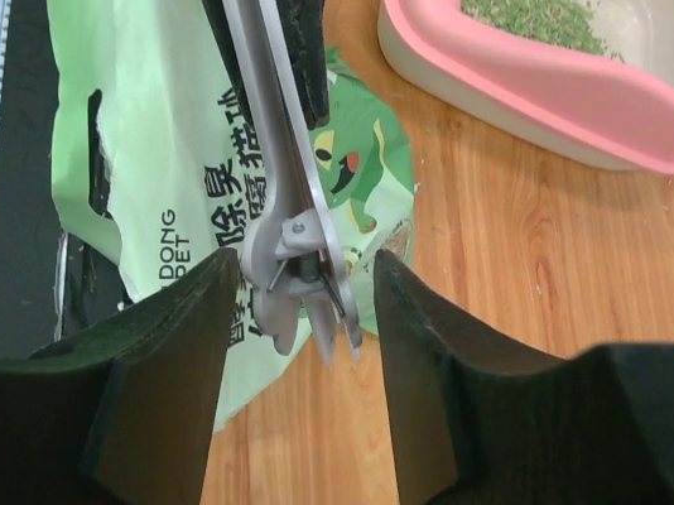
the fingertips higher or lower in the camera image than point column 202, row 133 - lower
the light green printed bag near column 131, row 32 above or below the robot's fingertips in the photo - above
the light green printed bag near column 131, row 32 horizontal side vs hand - left
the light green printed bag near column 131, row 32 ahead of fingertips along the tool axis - 0.13 meters
